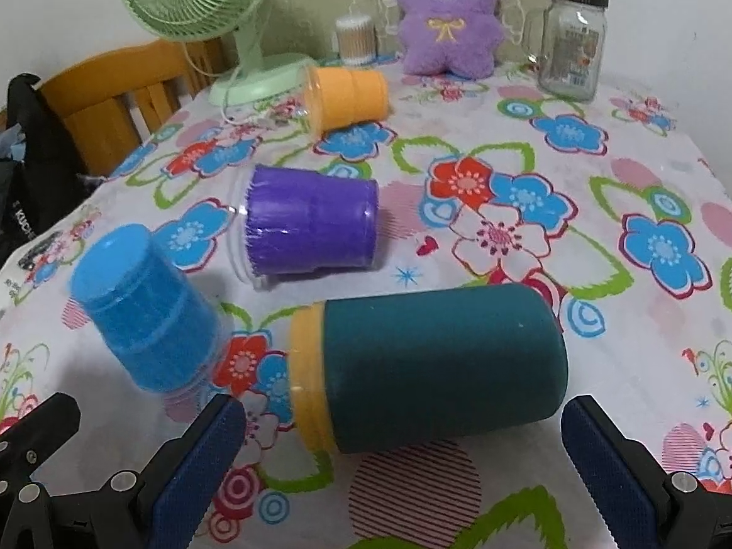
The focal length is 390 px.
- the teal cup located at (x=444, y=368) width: 6 cm
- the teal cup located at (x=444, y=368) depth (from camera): 14 cm
